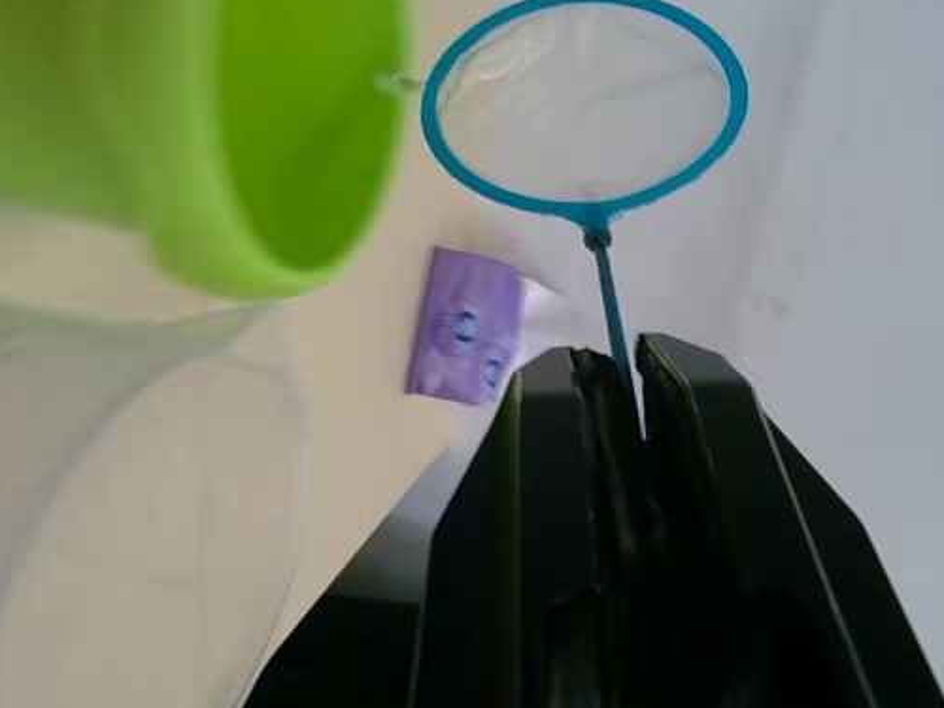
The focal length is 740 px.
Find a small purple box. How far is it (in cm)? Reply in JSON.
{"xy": [469, 320], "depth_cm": 54.3}
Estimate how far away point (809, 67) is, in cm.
62.5
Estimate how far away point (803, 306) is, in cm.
66.9
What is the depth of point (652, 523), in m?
0.068
